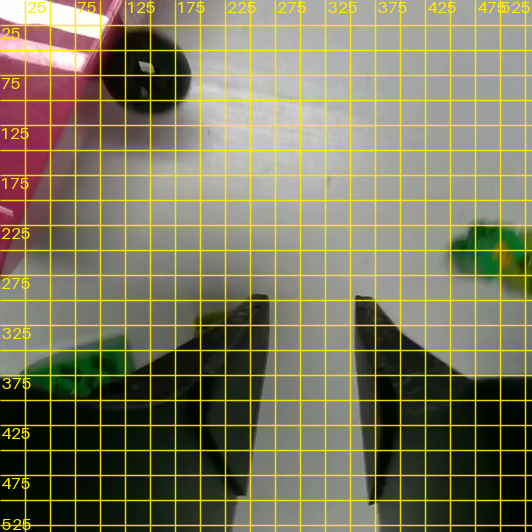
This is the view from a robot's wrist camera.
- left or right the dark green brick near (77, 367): left
